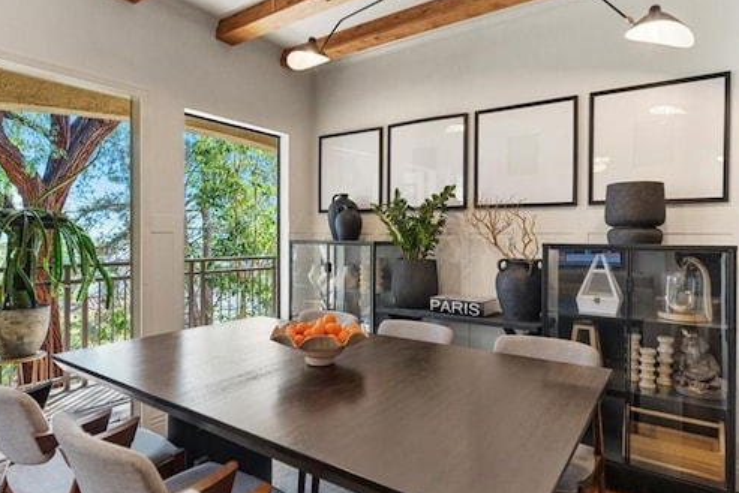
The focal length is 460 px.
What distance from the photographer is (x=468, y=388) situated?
1492 millimetres

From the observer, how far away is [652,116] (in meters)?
2.53

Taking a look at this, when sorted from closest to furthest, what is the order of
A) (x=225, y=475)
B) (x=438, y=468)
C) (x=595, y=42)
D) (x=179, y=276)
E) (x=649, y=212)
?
(x=438, y=468) < (x=225, y=475) < (x=649, y=212) < (x=595, y=42) < (x=179, y=276)

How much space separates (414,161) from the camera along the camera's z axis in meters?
3.55

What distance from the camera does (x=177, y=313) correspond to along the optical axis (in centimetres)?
322

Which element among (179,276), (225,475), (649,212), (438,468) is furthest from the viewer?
(179,276)

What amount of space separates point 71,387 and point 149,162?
84.1 inches

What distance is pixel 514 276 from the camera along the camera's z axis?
2689mm

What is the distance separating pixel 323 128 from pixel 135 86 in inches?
63.0

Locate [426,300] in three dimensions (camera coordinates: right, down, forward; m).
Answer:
(0.41, 0.38, 3.18)

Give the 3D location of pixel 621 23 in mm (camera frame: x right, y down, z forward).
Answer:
(1526, -1350, 2650)

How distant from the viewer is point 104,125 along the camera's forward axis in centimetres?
386

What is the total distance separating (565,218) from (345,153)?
6.42 feet

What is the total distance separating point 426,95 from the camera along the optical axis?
3.50 m

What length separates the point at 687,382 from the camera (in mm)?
2276

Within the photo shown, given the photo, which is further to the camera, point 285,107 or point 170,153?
point 285,107

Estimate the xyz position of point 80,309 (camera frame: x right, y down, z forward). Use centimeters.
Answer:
(-234, 51, 389)

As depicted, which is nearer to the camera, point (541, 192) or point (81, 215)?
point (541, 192)

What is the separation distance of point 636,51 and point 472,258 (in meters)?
1.63

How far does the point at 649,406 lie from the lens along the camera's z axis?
2325 mm

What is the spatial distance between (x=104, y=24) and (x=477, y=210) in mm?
2598

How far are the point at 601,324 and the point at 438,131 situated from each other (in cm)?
178

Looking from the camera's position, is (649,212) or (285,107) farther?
(285,107)
